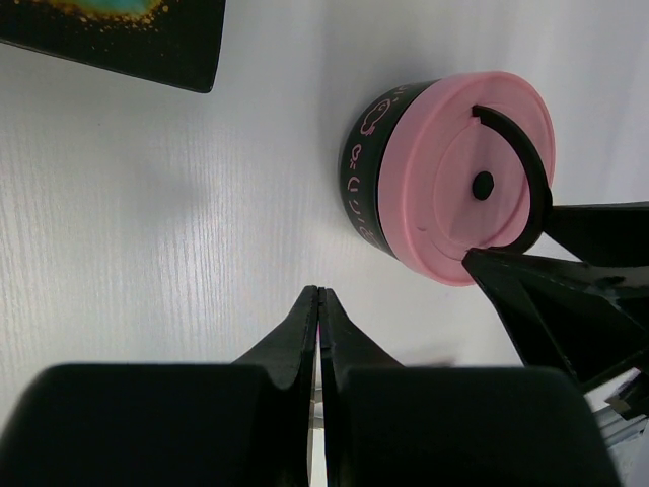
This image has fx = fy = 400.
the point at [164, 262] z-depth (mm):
227
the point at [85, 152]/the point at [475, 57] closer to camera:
point at [85, 152]
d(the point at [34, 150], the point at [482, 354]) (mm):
395
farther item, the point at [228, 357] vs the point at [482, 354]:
point at [482, 354]
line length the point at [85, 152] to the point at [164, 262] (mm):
70
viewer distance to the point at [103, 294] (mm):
216
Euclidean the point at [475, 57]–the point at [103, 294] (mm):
294
